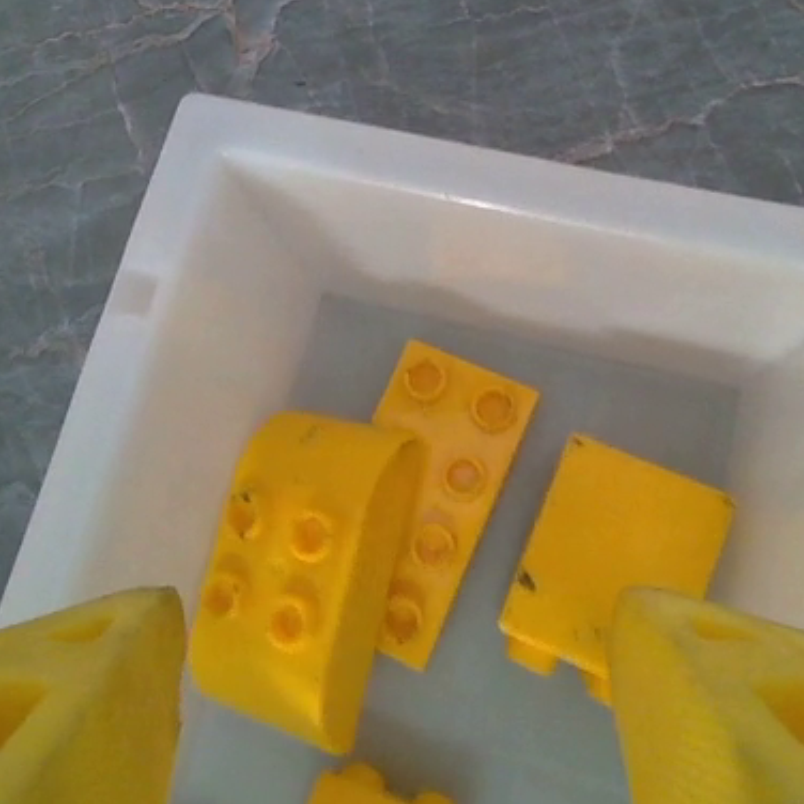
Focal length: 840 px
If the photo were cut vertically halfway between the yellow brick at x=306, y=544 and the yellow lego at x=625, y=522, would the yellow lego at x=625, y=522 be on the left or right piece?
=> right
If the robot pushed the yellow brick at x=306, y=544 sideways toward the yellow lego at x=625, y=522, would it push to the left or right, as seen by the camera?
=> right
